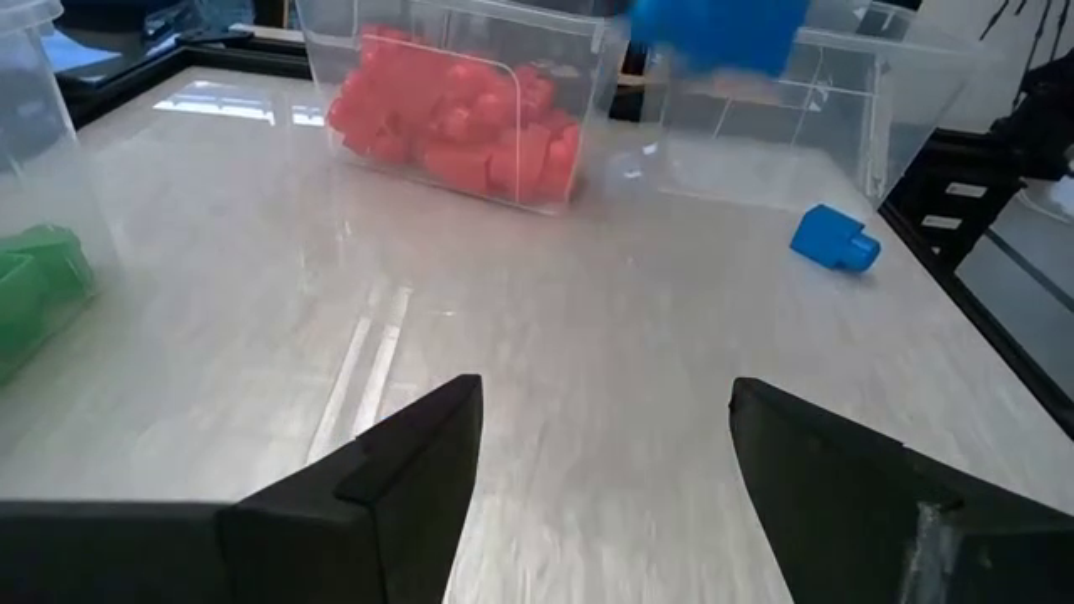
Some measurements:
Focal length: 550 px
**Question:** From the image, estimate how long the blue block near 829,240 really is.
a: 2.3 inches
b: 4.0 inches
c: 12.6 inches
d: 7.1 inches
**Answer:** a

**Question:** Jaw opening for the blue block near 829,240?
a: 1.6 inches
b: 1.1 inches
**Answer:** a

**Question:** Say the depth of the blue block near 829,240.
a: 16.4 inches
b: 27.4 inches
**Answer:** a

